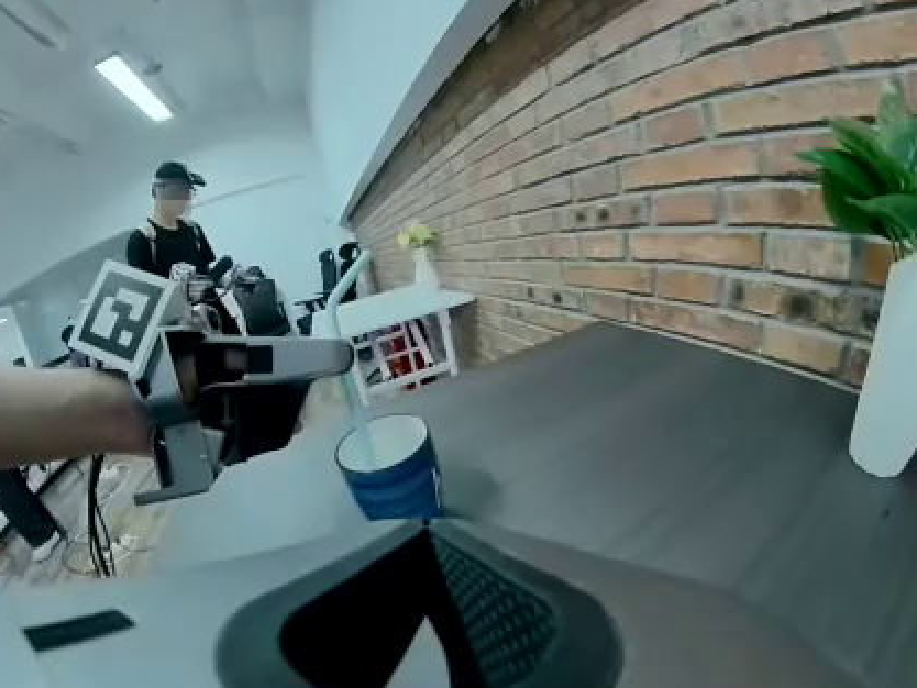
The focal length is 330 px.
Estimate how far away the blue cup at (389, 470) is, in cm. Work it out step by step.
Physical size ≈ 6.9 cm
Edges: (345, 479), (435, 461)
Apparent size = √((435 - 345)² + (479 - 461)²) = 92 px
Depth = focal length × physical size / apparent size = 330 × 6.9 / 92 = 24.8 cm
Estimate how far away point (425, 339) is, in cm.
131.0
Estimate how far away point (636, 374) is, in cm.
42.8
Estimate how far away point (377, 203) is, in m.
2.263
